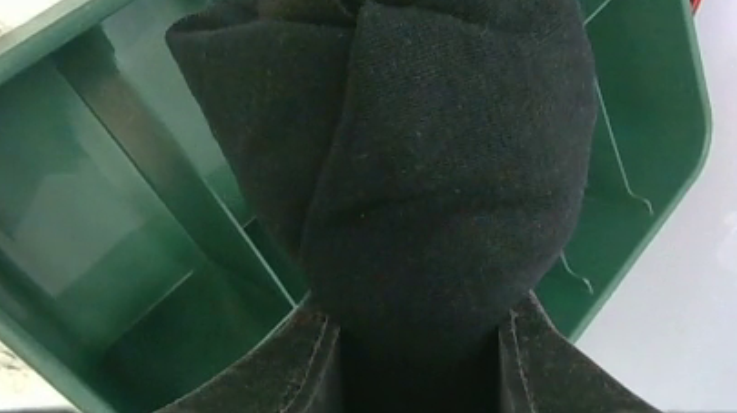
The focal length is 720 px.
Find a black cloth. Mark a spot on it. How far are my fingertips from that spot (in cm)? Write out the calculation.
Where the fingertips would meet: pixel (432, 282), depth ≈ 14.9 cm
Black cloth: pixel (393, 91), depth ≈ 9.6 cm
Ahead = object depth − fingertip depth = 9.6 − 14.9 = -5.3 cm
Right of the fingertips ≈ -0.3 cm
Down from the fingertips ≈ -3.2 cm
Distance = √(ahead² + right² + down²) = √((-5.3)² + (-0.3)² + (-3.2)²) = 6.2 cm
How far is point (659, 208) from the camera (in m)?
0.383
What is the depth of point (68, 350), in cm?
23.0
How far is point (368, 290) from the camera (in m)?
0.106
